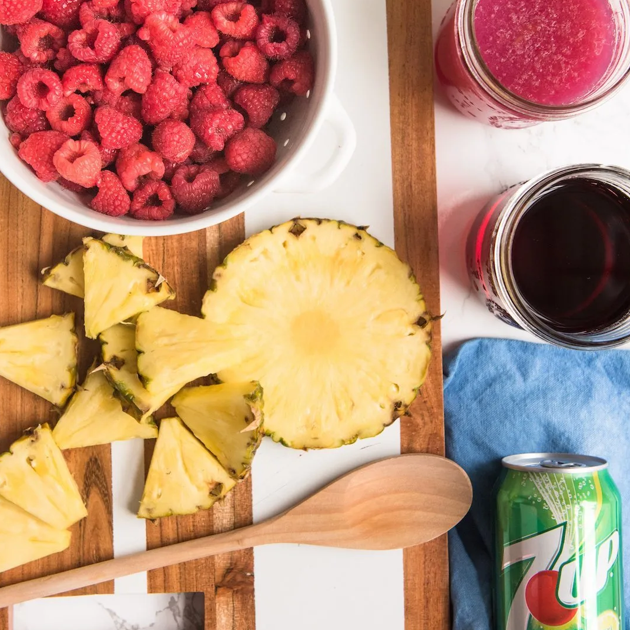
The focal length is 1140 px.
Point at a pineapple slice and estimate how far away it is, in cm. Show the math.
Location: (322, 329)
Edges: (267, 231), (382, 428)
Span in pixels = sqrt((382 - 267)^2 + (428 - 231)^2) = 228 px
Physical span: about 10.8 cm
Distance = focal length * physical span / span in pixels = 1140 * 10.8 / 228 = 54.0 cm
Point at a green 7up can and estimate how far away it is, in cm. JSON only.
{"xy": [558, 585], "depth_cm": 52.7}
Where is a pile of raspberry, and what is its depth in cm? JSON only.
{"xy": [146, 57], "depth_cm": 47.9}
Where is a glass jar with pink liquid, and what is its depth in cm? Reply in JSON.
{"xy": [542, 31], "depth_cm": 51.5}
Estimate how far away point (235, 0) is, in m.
0.493
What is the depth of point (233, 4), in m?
0.490
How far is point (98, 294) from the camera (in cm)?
52.4
